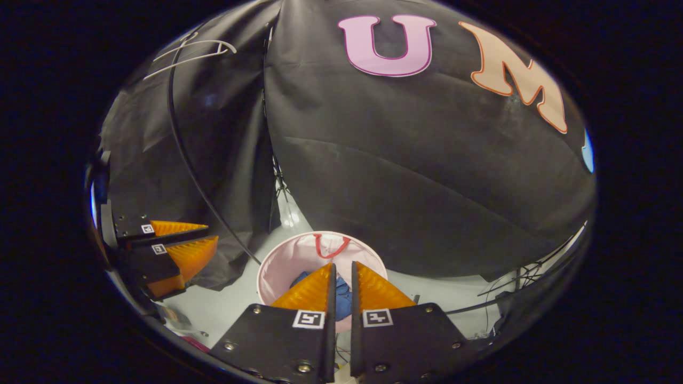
The spot at x=380, y=316 — depth in centimeters?

5.9 cm

Looking at this photo, what's the depth of the spot at x=402, y=303 in centimeters?

7.4 cm

does the camera sit more than 5 cm from the spot at x=383, y=300
(Y/N)

Y

Calculate the distance from the spot at x=383, y=300 to the spot at x=380, y=316. (Unit: centimeters)

2.1 cm

